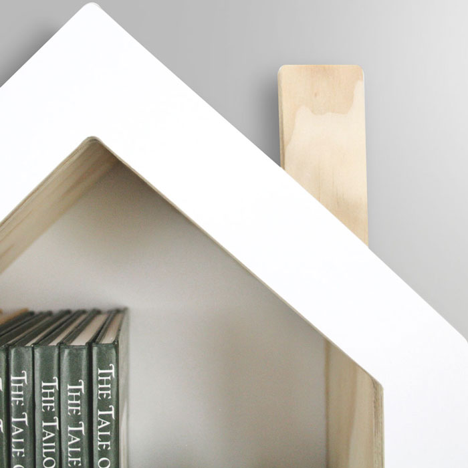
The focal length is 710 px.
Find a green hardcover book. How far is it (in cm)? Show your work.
Pixel: (110, 392)
Endpoints: (107, 465), (113, 311)
Size in pixels = √((113 − 107)² + (465 − 311)²) = 154 px
Actual size ≈ 6.8 cm
Distance = focal length × actual size ÷ size in pixels = 710 × 6.8 ÷ 154 = 31.4 cm
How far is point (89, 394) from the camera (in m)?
0.316
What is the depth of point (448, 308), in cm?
39.5
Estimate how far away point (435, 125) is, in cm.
39.5
